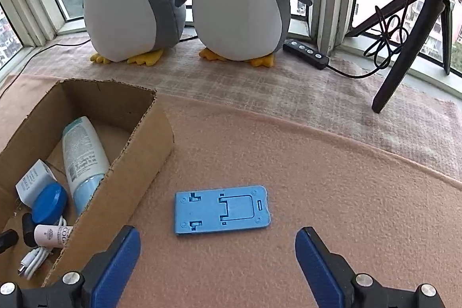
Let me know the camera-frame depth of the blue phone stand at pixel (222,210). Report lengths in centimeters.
The blue phone stand at pixel (222,210) sits about 19.3 cm away.

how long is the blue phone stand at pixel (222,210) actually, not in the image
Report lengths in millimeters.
around 76 mm

